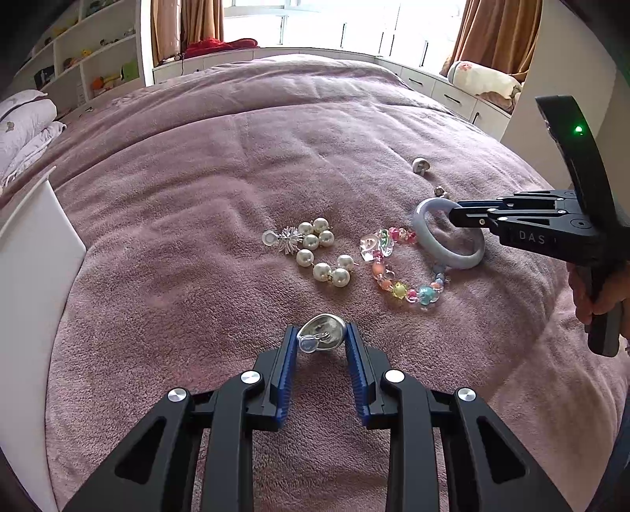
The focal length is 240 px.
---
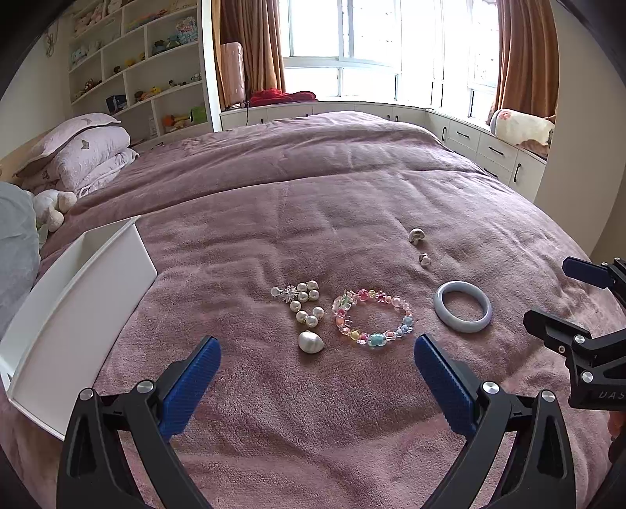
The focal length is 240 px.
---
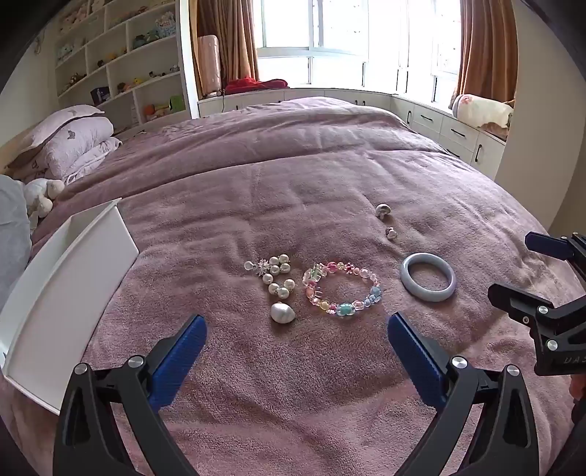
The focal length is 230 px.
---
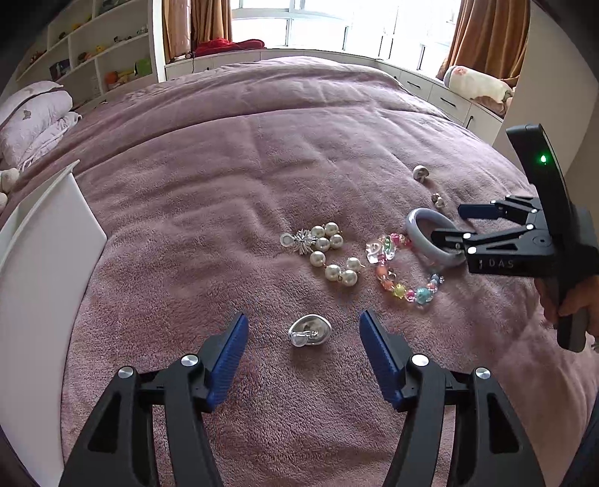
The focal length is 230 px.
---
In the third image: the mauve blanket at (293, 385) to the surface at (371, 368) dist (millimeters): 66
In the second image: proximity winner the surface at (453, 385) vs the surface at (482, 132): surface at (453, 385)
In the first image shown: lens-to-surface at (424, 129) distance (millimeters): 340
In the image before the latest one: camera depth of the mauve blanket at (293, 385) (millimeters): 159
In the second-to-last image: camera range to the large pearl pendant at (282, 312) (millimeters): 201
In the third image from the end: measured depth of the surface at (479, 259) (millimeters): 275
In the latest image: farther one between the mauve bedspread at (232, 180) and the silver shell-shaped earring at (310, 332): mauve bedspread
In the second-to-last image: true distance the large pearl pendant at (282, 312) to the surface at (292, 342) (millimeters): 30
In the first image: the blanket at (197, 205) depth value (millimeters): 185
